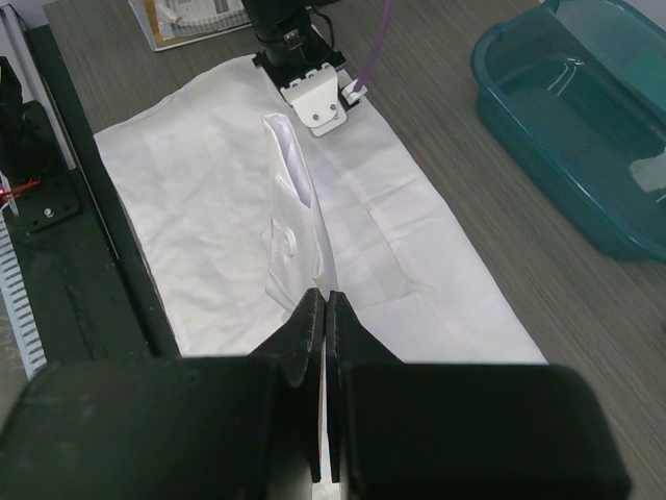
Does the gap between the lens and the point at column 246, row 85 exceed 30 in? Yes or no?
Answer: no
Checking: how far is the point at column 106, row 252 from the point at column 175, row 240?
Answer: approx. 3.3 in
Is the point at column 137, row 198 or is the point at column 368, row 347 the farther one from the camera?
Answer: the point at column 137, row 198
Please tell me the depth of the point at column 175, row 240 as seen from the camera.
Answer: approx. 19.5 in
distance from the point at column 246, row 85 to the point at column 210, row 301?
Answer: approx. 12.0 in
